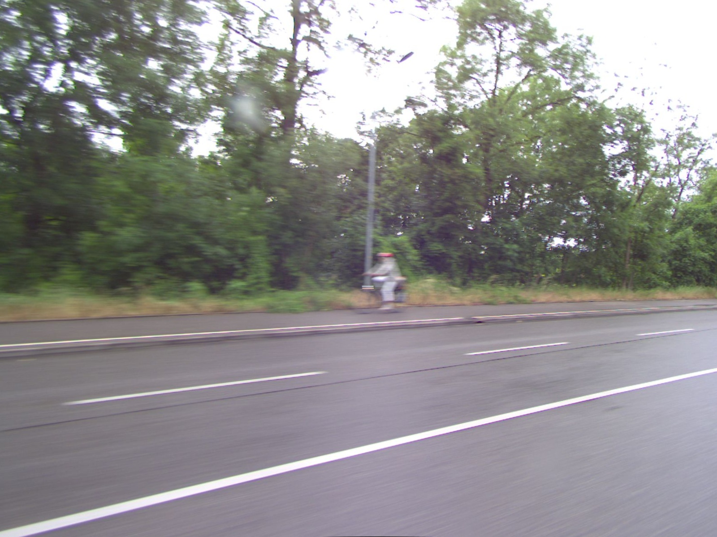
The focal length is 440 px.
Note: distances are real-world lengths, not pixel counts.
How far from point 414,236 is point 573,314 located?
7.68 m

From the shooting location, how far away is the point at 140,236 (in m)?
12.8

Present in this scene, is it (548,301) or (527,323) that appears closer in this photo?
(527,323)

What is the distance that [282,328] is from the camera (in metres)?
9.86

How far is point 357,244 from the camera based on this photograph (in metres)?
17.5

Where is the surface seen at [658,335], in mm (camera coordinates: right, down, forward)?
(7467, 1605, 10604)

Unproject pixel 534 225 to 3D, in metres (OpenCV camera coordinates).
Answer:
(8.91, -2.11, 21.91)

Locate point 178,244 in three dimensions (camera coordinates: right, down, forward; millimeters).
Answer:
(-5236, -678, 13131)

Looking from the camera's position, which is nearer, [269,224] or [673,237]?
[269,224]

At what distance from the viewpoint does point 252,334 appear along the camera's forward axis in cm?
945

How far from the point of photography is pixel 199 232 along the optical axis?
14037 mm

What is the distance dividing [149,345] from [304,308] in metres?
5.18

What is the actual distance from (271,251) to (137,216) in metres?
4.77

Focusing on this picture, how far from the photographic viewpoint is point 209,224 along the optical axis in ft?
46.6

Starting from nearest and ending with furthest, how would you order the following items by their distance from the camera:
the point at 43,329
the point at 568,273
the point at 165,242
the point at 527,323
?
the point at 43,329
the point at 527,323
the point at 165,242
the point at 568,273

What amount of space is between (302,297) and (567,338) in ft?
24.3

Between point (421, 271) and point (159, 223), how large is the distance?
35.1ft

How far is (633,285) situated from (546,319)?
1693 centimetres

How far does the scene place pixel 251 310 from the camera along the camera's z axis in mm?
12126

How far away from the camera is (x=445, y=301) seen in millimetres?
15948

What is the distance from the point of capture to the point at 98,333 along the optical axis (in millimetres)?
8717

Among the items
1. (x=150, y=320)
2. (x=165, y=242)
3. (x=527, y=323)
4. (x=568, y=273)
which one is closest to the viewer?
(x=150, y=320)

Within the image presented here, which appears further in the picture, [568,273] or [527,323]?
[568,273]
